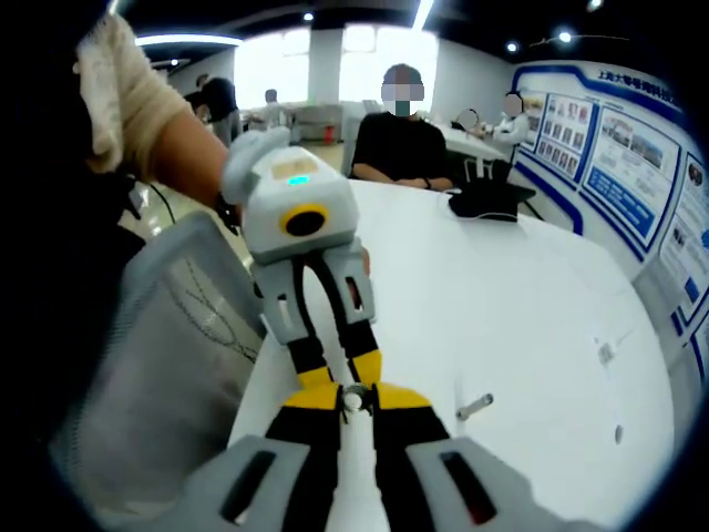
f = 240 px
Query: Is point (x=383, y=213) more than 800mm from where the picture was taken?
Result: No
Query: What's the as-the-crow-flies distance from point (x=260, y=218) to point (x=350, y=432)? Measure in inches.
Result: 8.1in
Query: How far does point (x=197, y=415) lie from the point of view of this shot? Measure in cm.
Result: 19.7cm
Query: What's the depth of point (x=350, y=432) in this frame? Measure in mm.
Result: 191mm
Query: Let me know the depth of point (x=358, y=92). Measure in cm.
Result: 335.1cm
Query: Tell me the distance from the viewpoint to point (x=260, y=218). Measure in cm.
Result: 11.2cm
